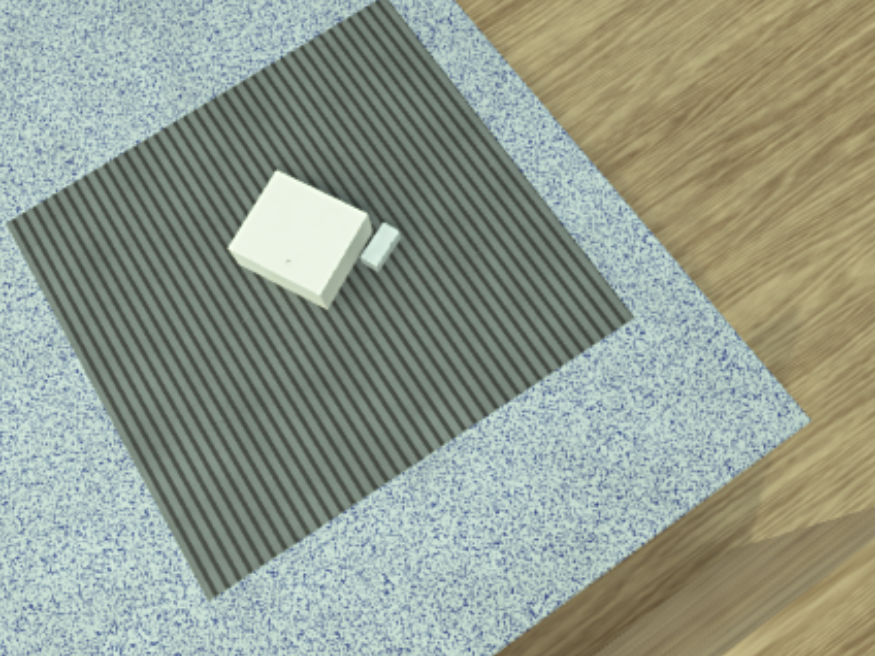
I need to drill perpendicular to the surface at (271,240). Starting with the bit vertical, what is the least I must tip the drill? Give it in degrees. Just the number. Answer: 0
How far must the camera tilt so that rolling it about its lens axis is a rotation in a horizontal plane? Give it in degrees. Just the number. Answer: 16
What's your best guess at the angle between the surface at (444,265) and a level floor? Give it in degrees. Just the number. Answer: 0
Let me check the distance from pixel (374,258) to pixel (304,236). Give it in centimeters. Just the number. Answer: 7
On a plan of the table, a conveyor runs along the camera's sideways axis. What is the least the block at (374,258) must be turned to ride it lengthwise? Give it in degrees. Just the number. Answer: 58
